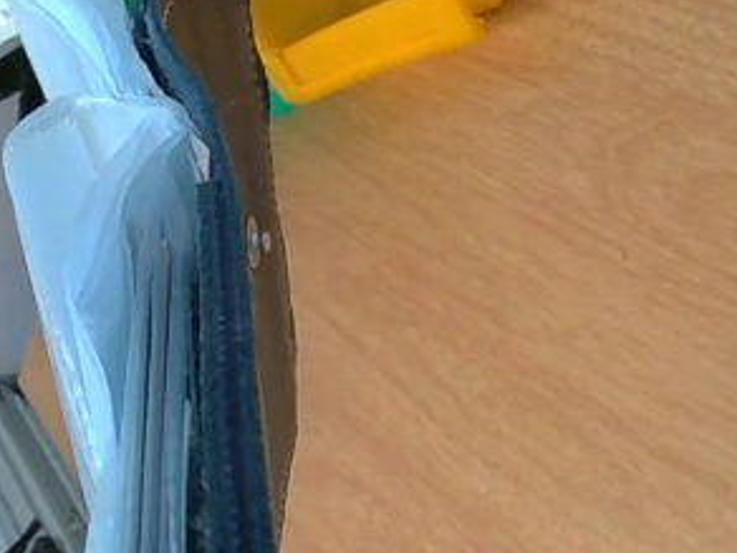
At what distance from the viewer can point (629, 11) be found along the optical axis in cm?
40.8

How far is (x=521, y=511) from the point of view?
398mm

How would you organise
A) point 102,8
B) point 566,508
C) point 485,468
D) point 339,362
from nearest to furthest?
point 102,8 → point 566,508 → point 485,468 → point 339,362

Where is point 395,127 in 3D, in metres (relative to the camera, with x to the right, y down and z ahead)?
(0.011, -0.071, 0.495)

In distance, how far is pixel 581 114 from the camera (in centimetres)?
41.5

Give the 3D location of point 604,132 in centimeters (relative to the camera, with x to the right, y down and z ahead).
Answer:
(8.8, -5.4, 40.5)

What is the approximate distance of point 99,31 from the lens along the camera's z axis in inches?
4.60

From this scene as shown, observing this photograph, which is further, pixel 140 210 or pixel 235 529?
pixel 140 210

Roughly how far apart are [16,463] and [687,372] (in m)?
0.563

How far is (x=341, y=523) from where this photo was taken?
18.51 inches

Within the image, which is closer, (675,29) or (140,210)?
(140,210)

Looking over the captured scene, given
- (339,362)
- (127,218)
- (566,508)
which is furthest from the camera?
(339,362)

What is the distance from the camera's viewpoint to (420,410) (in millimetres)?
447

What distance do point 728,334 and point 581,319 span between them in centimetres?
5.8

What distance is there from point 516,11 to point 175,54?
1.175 ft

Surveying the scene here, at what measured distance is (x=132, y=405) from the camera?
84 mm

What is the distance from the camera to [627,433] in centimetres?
37.2

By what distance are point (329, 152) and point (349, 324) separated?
95 millimetres

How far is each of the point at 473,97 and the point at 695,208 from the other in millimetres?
124

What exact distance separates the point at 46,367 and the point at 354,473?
371mm

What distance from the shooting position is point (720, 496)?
13.50 inches

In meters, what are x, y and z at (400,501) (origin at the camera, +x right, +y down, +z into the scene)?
(0.014, 0.100, 0.445)

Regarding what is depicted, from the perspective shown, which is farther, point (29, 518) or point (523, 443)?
point (29, 518)
